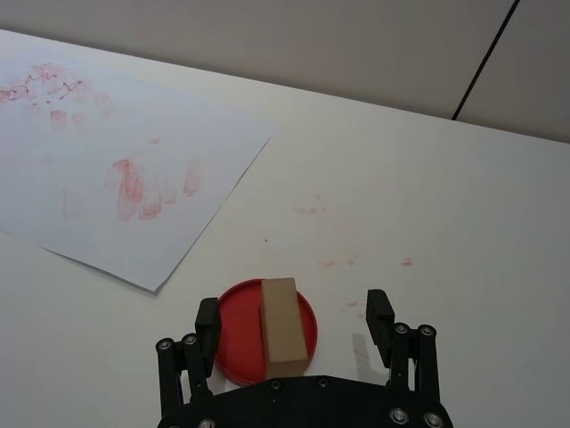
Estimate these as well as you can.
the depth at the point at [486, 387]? 20.7 cm
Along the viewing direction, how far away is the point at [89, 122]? 32.8 cm
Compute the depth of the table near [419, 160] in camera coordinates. 34.9 cm
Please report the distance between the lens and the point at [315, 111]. 38.3 cm
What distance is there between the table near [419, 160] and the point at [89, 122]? 32.0 cm
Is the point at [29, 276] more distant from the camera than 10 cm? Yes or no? Yes
